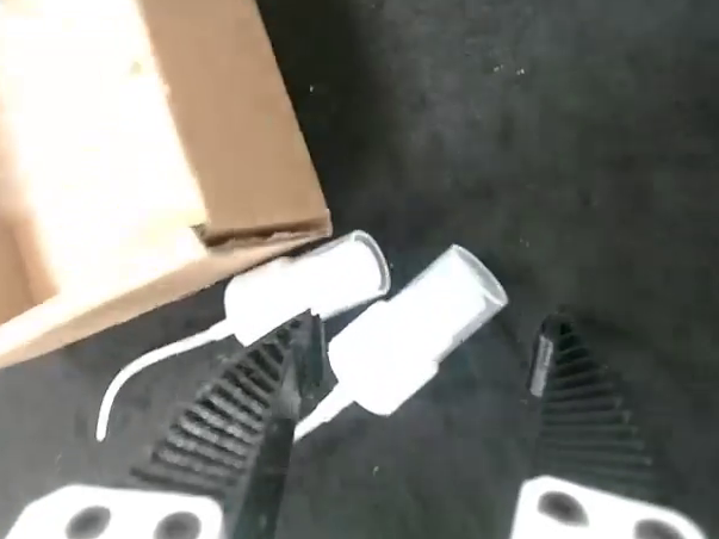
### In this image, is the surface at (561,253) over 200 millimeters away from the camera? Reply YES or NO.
NO

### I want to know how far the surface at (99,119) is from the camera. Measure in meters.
Around 0.196 meters

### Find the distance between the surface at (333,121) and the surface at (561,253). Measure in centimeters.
Around 7.2 centimeters

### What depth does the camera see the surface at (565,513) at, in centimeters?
Around 7.8 centimeters

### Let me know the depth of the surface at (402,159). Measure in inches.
Around 5.7 inches

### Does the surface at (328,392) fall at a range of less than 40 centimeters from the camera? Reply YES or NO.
YES

